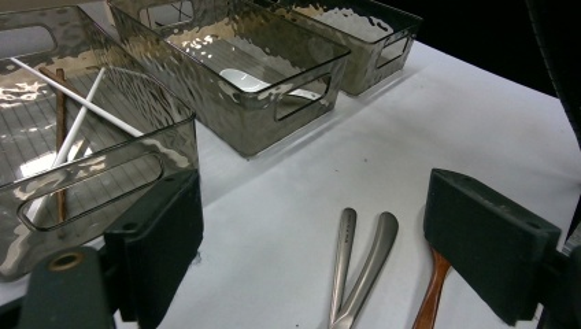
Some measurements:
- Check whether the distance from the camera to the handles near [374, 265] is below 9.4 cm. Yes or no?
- No.
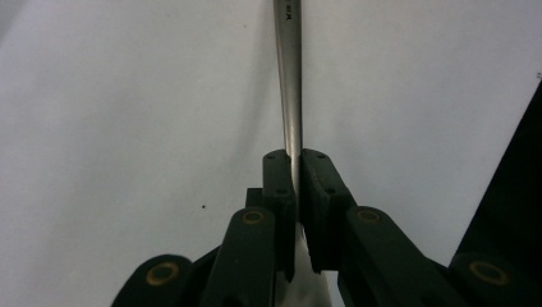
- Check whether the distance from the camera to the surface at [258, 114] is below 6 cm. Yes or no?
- No.
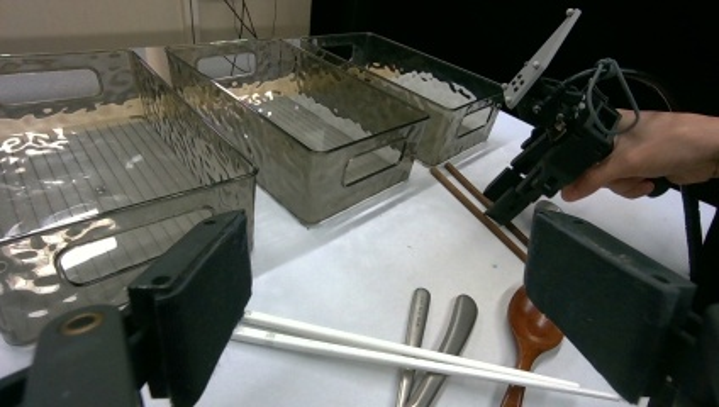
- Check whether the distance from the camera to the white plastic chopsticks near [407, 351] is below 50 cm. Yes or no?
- Yes.
